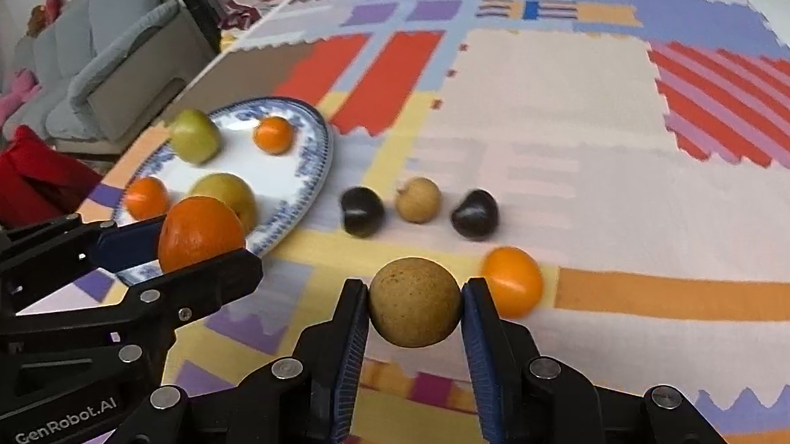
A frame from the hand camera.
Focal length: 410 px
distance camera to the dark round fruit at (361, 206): 24 centimetres.
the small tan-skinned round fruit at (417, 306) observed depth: 11 centimetres.
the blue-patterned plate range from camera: 29 centimetres.
